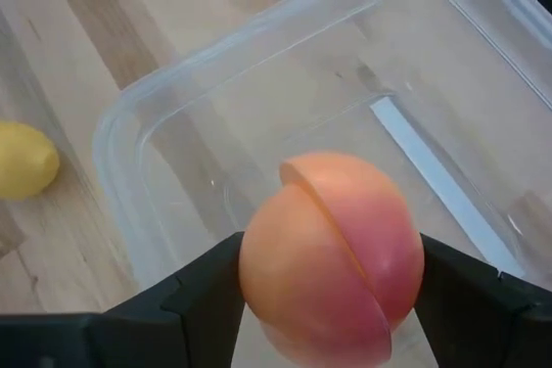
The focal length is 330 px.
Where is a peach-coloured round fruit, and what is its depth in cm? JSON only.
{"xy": [331, 254], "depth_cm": 7.8}
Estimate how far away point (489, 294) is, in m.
0.07
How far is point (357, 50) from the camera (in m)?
0.20
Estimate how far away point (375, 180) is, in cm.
8.9
